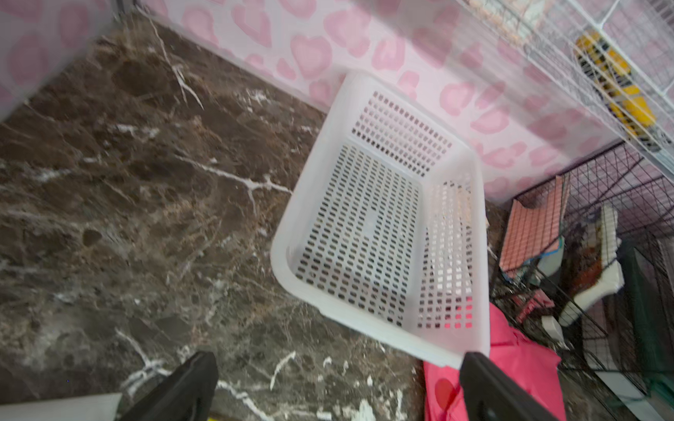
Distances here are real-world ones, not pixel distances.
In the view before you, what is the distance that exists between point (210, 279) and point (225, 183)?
4.74 inches

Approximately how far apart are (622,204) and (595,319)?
0.236 metres

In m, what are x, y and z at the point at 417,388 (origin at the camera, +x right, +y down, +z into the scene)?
(0.108, 0.226, 0.346)

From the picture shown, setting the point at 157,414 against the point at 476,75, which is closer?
the point at 157,414

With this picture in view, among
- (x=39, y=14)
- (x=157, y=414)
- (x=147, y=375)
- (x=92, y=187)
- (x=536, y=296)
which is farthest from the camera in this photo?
(x=536, y=296)

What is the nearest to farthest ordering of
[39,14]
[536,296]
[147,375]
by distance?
[147,375] < [39,14] < [536,296]

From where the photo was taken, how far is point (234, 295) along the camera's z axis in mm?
299

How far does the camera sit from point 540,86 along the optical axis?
0.426 meters

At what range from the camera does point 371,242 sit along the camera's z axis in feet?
1.330

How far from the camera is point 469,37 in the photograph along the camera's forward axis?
1.269 ft

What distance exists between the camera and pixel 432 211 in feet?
1.540

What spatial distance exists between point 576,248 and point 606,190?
0.128 metres

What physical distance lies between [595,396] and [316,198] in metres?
0.648

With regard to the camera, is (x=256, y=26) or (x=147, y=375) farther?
(x=256, y=26)

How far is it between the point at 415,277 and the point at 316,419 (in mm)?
229

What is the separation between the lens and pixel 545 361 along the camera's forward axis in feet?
1.425

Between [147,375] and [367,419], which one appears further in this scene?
[367,419]

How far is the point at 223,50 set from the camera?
17.52 inches

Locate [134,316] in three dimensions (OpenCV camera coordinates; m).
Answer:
(-0.198, 0.097, 0.255)

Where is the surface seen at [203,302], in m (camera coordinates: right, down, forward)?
(-0.146, 0.094, 0.284)

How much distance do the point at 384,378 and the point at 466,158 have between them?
35.1 cm

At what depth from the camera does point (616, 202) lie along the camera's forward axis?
1.748ft

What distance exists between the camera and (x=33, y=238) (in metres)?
0.247
